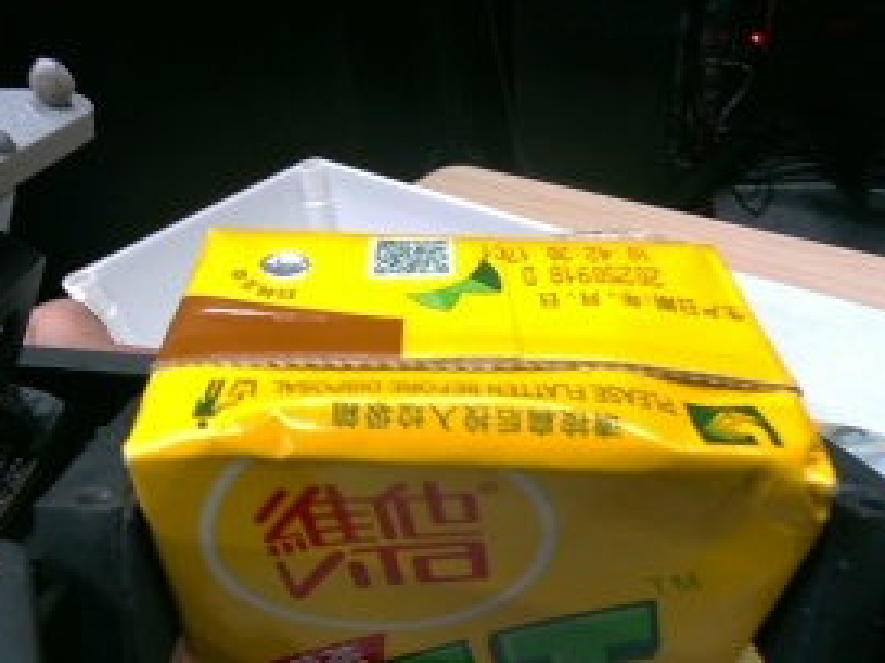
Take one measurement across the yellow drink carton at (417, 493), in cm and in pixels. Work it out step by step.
Actual span: about 6.5 cm
Edges: (130, 482), (832, 510)
Apparent span = sqrt((832 - 130)^2 + (510 - 482)^2) = 703 px
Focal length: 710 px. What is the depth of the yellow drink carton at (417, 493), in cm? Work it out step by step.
Distance = focal length * actual span / apparent span = 710 * 6.5 / 703 = 6.6 cm
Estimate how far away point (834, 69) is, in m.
1.51
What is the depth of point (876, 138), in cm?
135.6
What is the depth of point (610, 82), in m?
1.47
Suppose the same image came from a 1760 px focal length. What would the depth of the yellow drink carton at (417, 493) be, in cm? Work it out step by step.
Distance = focal length * actual span / apparent span = 1760 * 6.5 / 703 = 16.3 cm
